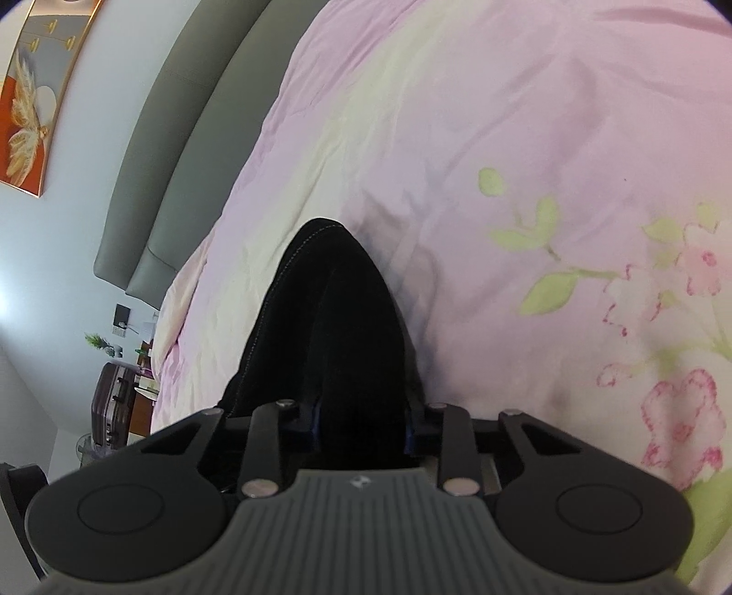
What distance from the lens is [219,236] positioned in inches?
28.56

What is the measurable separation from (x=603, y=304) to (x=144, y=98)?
1.382 metres

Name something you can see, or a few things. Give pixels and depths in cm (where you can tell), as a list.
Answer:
- pants (338,320)
- small plant (98,341): 156.4 cm
- dark suitcase (114,398): 155.3 cm
- grey padded headboard (182,128): 88.2 cm

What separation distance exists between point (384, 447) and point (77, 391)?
271.0 cm

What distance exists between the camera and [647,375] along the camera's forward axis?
77 millimetres

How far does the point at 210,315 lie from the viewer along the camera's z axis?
561 millimetres

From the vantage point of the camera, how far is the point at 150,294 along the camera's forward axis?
125.4 centimetres

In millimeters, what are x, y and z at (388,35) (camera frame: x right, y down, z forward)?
(32, -357, 343)

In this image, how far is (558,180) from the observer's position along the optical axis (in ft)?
0.392

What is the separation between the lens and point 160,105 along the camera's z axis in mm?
827

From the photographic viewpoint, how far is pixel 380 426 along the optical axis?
12.3 cm

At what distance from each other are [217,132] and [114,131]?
20.92 inches

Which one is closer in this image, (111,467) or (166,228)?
(111,467)

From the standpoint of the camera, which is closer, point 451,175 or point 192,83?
point 451,175

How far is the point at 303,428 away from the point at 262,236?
14.93 inches

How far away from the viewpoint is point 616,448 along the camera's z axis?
0.256ft

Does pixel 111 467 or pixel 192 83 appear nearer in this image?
pixel 111 467

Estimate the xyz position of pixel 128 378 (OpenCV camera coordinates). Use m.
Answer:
(-1.415, 0.420, 1.673)
